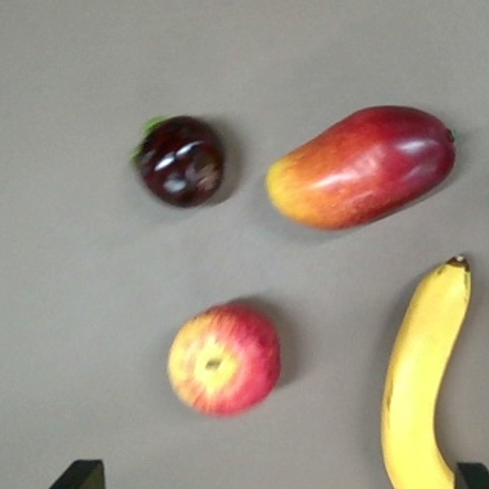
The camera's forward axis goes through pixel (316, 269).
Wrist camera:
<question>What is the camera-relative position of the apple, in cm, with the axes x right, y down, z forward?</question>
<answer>(-5.8, 5.7, 37.5)</answer>
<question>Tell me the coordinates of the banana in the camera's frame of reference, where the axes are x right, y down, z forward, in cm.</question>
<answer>(7.0, 8.2, 38.9)</answer>
